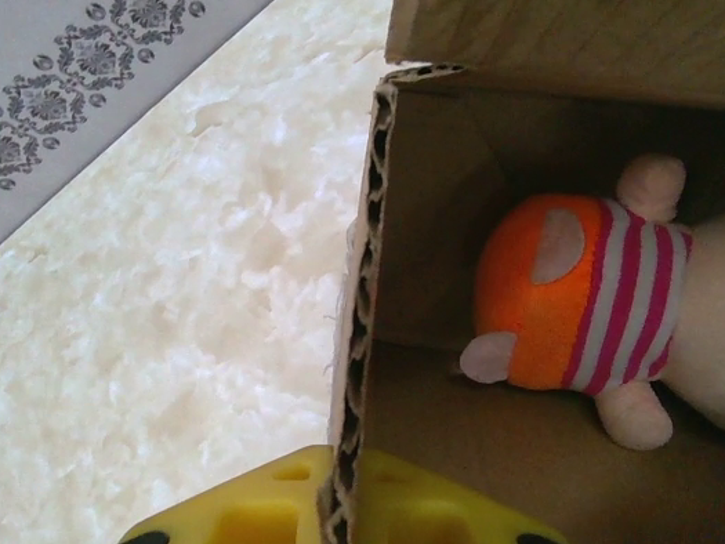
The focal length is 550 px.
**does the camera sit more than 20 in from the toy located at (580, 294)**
No.

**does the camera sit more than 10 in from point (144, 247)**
Yes.

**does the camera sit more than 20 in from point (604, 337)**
No.

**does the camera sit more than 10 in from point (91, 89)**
Yes.

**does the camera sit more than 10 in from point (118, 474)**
Yes.

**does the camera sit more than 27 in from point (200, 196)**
No.

